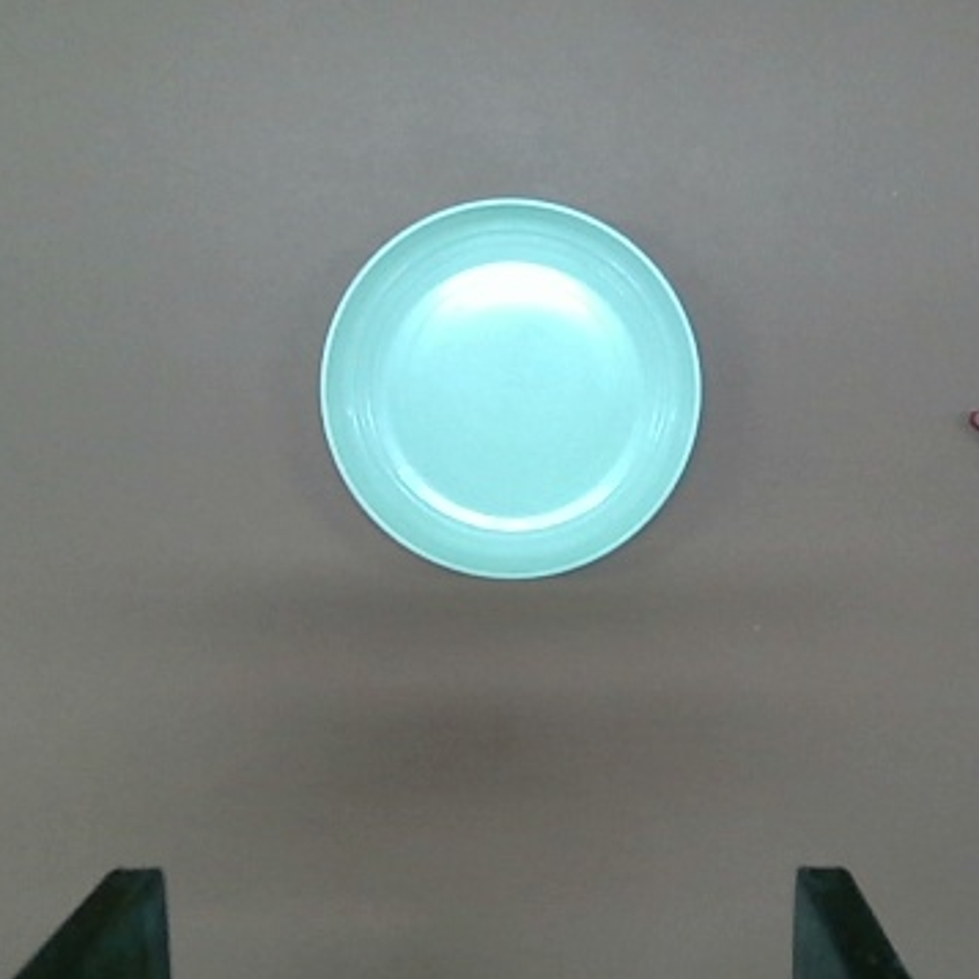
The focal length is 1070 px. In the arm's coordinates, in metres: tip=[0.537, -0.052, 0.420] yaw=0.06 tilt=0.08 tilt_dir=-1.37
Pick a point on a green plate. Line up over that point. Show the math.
Green plate: pixel (508, 352)
Spot straight below the gripper: (524, 479)
Gap right in the image: about -0.007 m
Gap up in the image: about 0.069 m
Image right, in the arm's axes = (cos(yaw), sin(yaw)) = (cos(0.06), sin(0.06)) = (0.998, 0.060)
Image up, in the arm's axes = (-sin(yaw), cos(yaw)) = (-0.060, 0.998)
Move = gap right * image right + gap up * image up = -0.007 * (0.998, 0.060) + 0.069 * (-0.060, 0.998) = (-0.011, 0.068) m
Goal = tip + move = (0.537, -0.052) + (-0.011, 0.068) = (0.526, 0.016) m
Distance to move = sqrt((-0.011)^2 + 0.068^2) = 0.069 m
Lined up before moving (within 0.02 m)? 0.069 >= 0.02, so no
